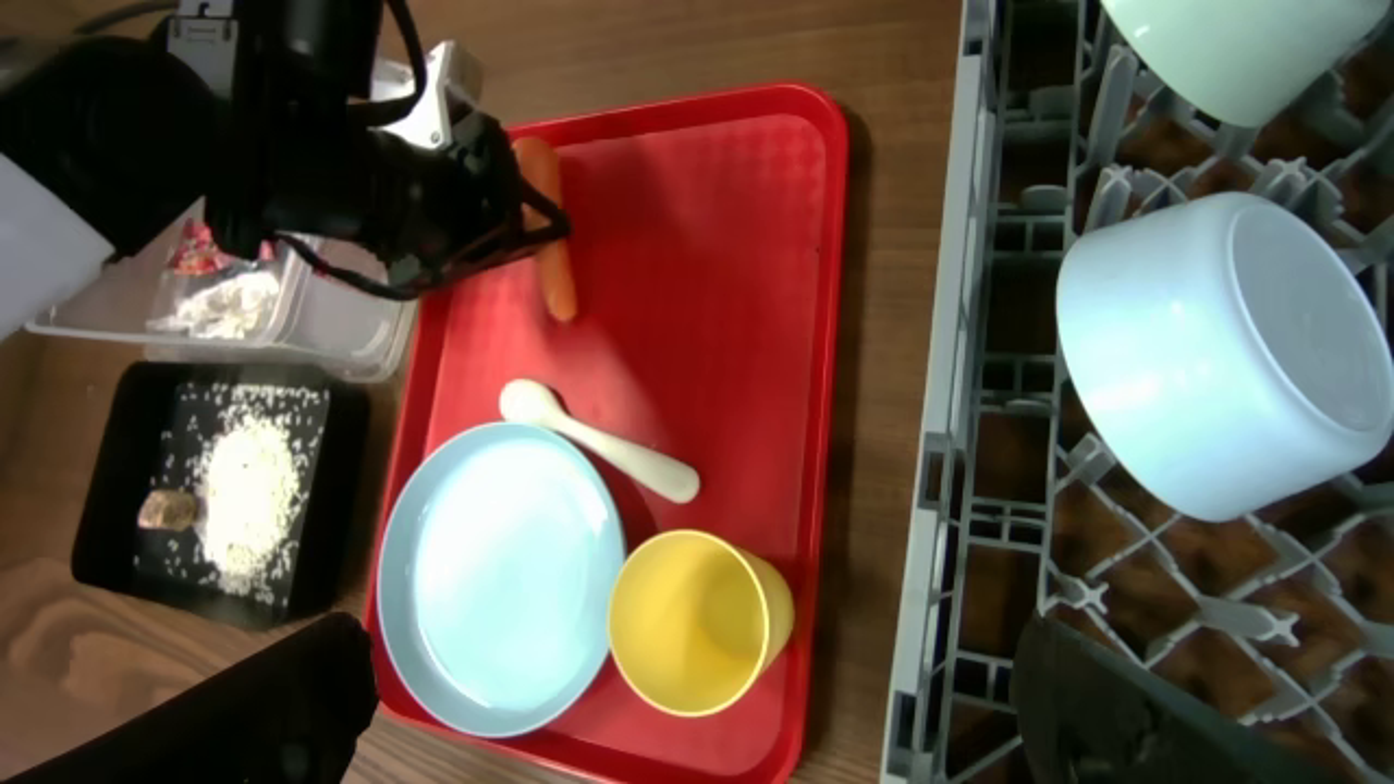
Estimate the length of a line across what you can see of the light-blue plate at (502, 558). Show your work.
True size ≈ 18.4 cm
Edge pixels: (470, 731), (525, 425)
Size in pixels = sqrt((525 - 470)^2 + (731 - 425)^2) = 311 px
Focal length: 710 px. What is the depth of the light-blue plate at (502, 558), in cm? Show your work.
Depth = focal length * true size / size in pixels = 710 * 18.4 / 311 = 42.0 cm
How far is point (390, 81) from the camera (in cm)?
41.9
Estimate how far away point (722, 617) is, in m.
0.373
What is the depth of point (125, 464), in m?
0.601
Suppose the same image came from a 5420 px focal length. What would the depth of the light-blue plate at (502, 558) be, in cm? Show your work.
Depth = focal length * true size / size in pixels = 5420 * 18.4 / 311 = 320.7 cm
